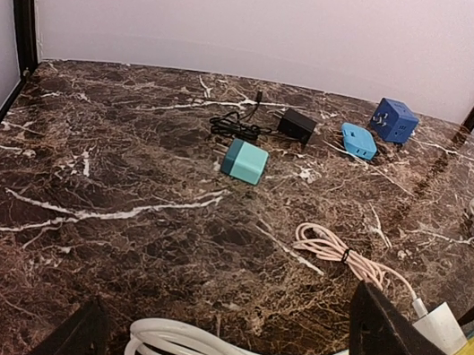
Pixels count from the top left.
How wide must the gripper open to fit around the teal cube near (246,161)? roughly 4.5 centimeters
